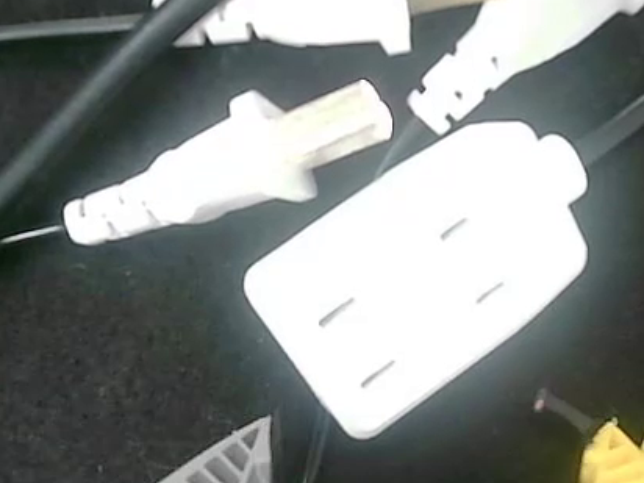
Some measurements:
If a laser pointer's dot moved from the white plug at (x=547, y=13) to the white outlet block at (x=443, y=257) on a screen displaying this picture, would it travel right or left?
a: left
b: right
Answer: a
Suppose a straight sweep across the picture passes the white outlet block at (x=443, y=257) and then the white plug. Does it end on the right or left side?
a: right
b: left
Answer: a
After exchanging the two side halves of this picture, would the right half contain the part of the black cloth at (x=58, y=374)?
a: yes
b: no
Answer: a
